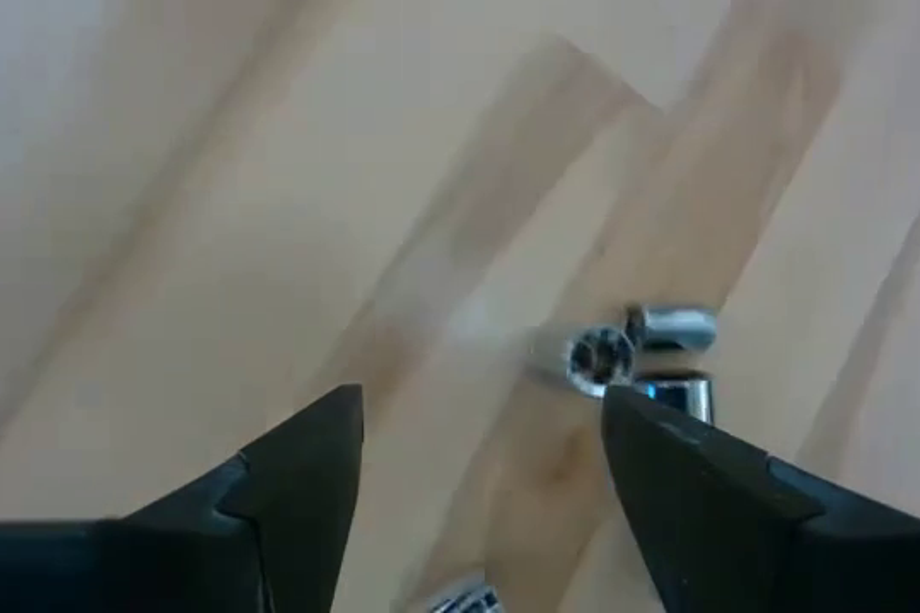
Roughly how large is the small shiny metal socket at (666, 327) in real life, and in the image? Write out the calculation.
True size ≈ 2.3 cm
Edges: (625, 327), (716, 327)
Apparent size = 716 - 625 = 91 px
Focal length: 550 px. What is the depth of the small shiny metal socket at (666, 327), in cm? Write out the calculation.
Distance = focal length × true size / apparent size = 550 × 2.3 / 91 = 13.9 cm
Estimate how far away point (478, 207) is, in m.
0.145
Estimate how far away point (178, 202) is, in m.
0.131
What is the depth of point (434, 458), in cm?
14.2
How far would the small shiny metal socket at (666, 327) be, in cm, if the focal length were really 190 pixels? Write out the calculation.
Distance = focal length × true size / apparent size = 190 × 2.3 / 91 = 4.8 cm
